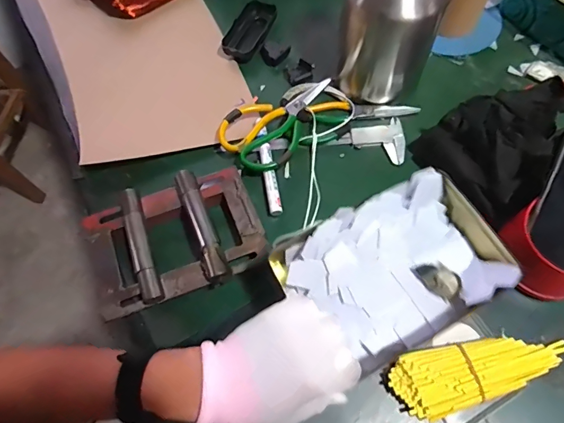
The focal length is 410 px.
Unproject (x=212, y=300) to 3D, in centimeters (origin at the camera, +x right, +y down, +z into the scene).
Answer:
(-8.1, 10.5, 48.0)

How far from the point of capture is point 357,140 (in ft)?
1.836

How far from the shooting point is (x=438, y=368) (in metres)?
0.417

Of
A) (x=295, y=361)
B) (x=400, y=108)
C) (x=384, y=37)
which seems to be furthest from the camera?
(x=400, y=108)

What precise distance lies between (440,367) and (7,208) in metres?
1.534

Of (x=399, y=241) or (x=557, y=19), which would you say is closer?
(x=399, y=241)

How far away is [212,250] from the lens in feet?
1.478

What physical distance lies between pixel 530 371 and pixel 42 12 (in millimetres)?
884

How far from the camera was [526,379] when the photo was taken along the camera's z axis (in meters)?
0.422

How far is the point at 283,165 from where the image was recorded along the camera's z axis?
0.544 m

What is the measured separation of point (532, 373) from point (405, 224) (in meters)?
0.196

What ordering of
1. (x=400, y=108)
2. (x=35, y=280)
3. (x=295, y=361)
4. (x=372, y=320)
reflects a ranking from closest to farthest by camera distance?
(x=295, y=361)
(x=372, y=320)
(x=400, y=108)
(x=35, y=280)

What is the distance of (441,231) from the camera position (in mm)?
452

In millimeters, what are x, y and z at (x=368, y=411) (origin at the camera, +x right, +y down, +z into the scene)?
(89, 206, 426)

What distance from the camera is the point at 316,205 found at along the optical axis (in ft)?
1.707

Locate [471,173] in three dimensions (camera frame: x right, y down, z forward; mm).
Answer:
(226, -45, 494)

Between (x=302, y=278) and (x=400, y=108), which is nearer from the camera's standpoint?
(x=302, y=278)

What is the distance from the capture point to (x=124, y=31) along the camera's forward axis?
0.708m

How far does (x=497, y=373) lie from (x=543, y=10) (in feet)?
1.710

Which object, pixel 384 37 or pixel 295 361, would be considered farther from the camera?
pixel 384 37

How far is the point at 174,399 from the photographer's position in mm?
326

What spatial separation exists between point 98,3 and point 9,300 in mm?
1099

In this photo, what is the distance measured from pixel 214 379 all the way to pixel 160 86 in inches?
20.10
